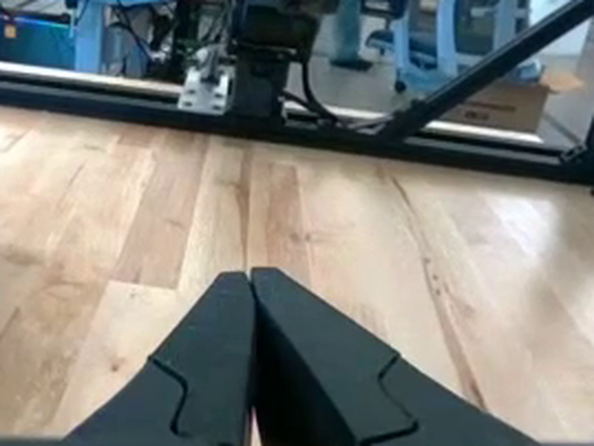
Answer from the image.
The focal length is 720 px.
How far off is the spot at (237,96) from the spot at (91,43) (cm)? 173.7 cm
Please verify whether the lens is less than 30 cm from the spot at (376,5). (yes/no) no
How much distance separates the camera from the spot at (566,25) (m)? 0.728 m
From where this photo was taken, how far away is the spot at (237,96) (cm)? 74.9 cm
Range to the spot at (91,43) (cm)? 230.0 cm
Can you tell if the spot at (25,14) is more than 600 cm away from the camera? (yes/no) no
